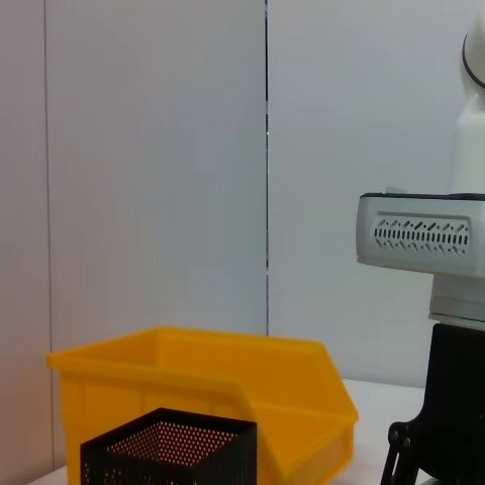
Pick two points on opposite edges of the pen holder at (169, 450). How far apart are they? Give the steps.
Real size ≈ 9.6 cm
Edge pixels: (81, 446), (257, 446)
Apparent size = 257 − 81 = 176 px
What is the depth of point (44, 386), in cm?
57.6
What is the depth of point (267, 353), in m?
0.56
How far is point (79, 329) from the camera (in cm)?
61.2
